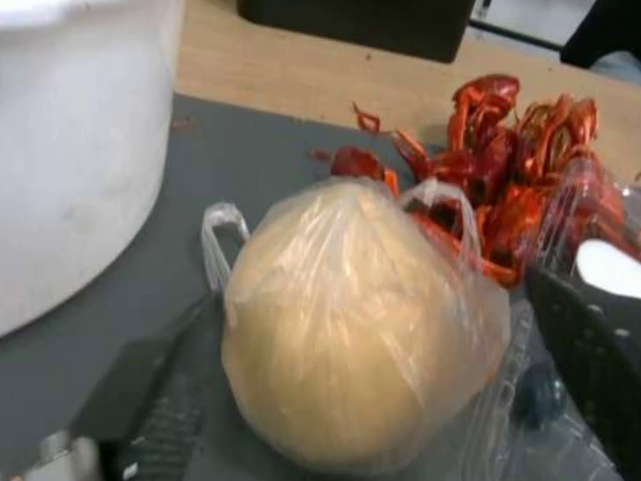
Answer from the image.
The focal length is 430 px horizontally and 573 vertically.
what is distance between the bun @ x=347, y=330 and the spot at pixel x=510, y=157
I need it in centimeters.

20.0cm

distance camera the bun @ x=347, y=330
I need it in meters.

0.107m

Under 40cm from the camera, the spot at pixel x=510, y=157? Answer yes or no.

yes

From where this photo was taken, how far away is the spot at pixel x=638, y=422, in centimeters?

8.0cm

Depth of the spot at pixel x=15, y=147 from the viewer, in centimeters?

10.9cm

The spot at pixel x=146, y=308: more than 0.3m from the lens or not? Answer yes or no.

no

